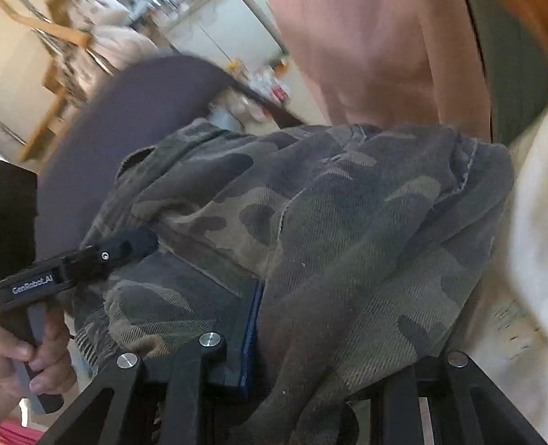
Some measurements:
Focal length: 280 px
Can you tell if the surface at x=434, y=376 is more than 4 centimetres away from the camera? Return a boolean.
true

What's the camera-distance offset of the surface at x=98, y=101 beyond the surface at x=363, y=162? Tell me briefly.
Relative to the surface at x=363, y=162, the surface at x=98, y=101 is further back by 22.9 centimetres.

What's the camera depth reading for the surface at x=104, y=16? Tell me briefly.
The distance between the lens and the surface at x=104, y=16 is 96.7 centimetres.

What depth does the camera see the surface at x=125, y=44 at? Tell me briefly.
The distance from the camera to the surface at x=125, y=44 is 71.8 centimetres.

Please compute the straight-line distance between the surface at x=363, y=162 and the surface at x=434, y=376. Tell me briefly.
Measured point to point, the surface at x=363, y=162 and the surface at x=434, y=376 are 8.6 centimetres apart.

